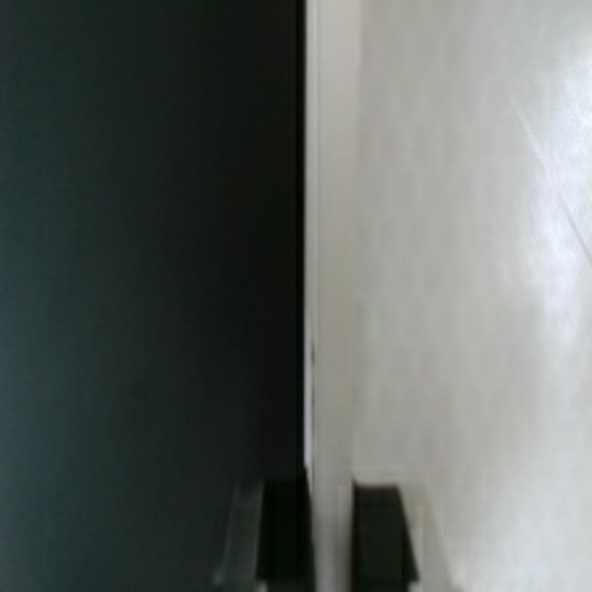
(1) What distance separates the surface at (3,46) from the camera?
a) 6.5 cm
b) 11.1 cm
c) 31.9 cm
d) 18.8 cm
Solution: b
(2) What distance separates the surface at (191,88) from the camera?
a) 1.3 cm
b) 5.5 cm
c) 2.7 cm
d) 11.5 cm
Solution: d
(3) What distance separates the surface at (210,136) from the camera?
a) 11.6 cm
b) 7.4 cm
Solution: a
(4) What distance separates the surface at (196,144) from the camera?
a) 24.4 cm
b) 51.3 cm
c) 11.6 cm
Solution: c
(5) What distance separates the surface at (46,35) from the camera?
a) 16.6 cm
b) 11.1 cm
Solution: b
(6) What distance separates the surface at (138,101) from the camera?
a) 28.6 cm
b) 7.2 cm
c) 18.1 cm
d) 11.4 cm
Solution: d
